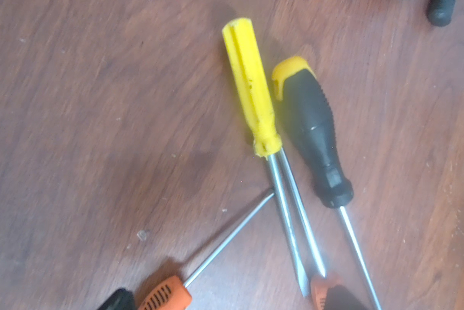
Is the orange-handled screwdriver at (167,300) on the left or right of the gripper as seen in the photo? left
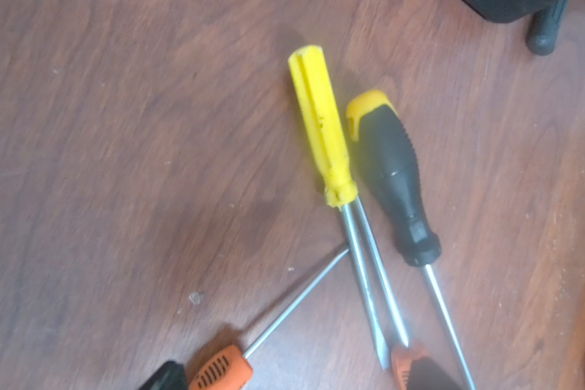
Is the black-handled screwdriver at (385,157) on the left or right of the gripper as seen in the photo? right
